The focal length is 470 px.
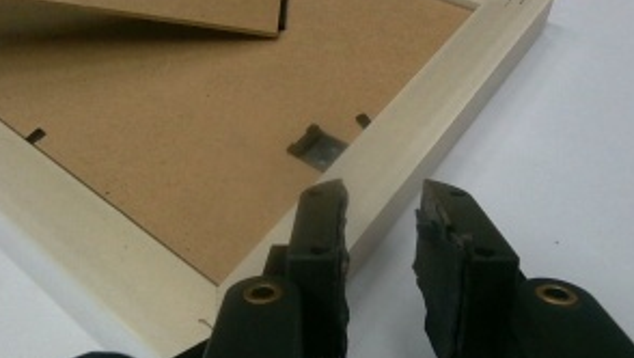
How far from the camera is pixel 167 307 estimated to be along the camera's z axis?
0.403 ft

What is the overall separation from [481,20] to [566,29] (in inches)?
2.12

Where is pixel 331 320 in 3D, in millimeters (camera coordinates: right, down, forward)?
(2, 23, 74)

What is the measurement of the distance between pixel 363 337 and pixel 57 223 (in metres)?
0.099

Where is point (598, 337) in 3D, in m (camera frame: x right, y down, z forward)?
(0.037, 0.021, 0.059)

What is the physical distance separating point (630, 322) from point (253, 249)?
0.360 feet

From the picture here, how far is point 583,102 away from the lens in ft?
0.599

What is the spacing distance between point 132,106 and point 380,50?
0.098 m

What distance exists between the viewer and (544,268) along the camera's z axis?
141mm

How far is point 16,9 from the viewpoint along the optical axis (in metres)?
0.228

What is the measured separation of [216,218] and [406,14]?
4.82 inches

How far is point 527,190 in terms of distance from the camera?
0.523 ft

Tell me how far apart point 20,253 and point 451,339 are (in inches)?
5.70

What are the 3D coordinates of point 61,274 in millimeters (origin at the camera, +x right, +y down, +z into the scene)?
(-74, 28, 138)

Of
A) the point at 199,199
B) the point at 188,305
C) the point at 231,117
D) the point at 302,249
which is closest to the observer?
the point at 302,249

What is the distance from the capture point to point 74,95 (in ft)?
0.613

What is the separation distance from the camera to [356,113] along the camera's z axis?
169 mm

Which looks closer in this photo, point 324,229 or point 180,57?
point 324,229

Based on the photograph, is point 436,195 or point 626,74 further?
point 626,74

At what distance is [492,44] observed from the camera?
0.582ft

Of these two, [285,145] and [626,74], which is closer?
[285,145]

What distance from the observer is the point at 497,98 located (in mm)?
188

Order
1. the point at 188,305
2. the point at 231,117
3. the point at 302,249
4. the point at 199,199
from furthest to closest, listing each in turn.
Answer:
the point at 231,117
the point at 199,199
the point at 188,305
the point at 302,249
